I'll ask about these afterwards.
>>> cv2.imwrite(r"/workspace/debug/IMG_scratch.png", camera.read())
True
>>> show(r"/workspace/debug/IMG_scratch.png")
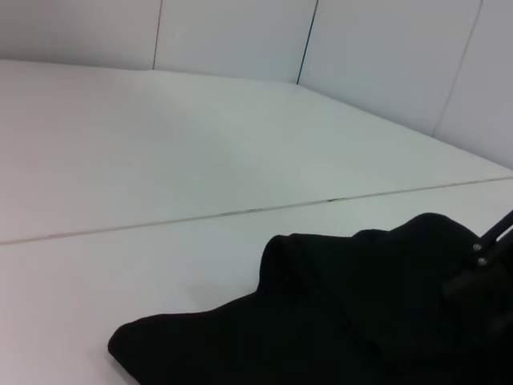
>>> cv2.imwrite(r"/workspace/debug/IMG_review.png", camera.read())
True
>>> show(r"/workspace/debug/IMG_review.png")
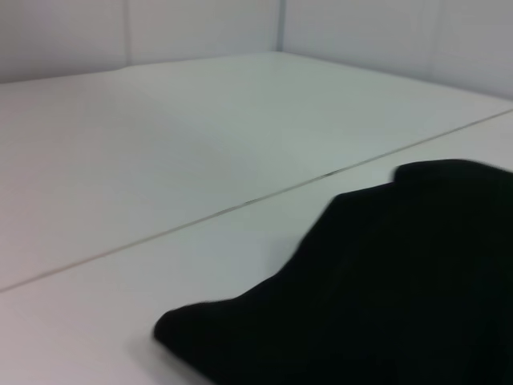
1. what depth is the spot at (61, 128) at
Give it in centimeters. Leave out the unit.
60.2
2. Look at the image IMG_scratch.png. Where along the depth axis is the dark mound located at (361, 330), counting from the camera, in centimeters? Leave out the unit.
29.3
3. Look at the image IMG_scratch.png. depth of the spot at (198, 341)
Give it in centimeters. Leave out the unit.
26.8
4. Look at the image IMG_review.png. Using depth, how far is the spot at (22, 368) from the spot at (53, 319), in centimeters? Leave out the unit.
3.8
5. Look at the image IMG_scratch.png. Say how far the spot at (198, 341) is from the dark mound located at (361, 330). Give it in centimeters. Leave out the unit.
9.7
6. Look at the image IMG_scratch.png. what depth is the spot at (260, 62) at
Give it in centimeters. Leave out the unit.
110.1
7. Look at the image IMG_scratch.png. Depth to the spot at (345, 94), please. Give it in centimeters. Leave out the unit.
109.0
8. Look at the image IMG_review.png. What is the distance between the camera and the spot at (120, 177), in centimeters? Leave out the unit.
47.6
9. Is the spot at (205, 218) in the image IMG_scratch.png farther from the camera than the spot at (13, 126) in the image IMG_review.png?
No.
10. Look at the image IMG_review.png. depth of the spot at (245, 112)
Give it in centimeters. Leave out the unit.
69.6
